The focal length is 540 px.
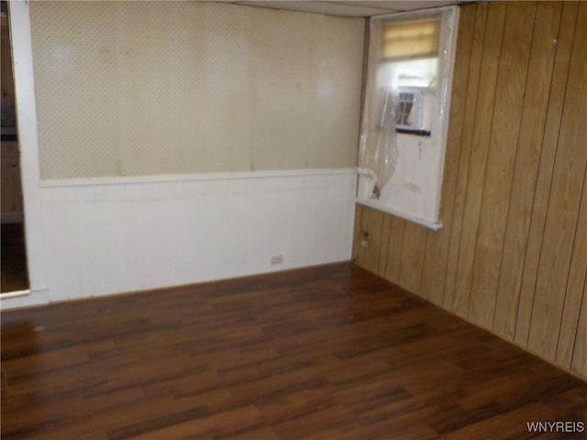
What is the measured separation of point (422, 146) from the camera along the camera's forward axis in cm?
391

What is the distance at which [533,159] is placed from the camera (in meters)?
3.15

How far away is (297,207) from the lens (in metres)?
4.47

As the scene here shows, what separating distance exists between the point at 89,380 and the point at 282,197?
2127mm

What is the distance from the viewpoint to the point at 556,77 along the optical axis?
2979 mm

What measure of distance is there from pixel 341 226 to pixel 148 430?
8.85 ft

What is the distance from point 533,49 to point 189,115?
2.27m

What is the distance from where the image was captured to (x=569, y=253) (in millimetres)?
2998

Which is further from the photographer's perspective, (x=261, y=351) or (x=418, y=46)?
(x=418, y=46)

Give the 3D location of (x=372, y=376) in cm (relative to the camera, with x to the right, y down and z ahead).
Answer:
(43, 86, 295)

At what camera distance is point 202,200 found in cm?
404

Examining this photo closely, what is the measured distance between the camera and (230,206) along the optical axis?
418 centimetres

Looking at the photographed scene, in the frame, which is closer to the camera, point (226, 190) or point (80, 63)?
point (80, 63)

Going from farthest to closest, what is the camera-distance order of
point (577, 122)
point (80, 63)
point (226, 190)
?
point (226, 190), point (80, 63), point (577, 122)

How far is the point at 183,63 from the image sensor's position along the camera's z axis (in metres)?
3.77

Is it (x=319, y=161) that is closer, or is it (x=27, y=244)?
(x=27, y=244)

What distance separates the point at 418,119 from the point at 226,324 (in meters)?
1.99

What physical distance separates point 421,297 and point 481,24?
195cm

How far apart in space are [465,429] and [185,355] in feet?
5.06

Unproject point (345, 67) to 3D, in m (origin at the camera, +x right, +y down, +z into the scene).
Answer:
(0.42, -1.24, 4.39)

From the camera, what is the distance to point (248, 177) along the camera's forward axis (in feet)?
13.7

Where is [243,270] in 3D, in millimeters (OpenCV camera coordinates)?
(-403, 410, 4344)

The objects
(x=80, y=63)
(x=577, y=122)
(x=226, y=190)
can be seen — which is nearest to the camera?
(x=577, y=122)
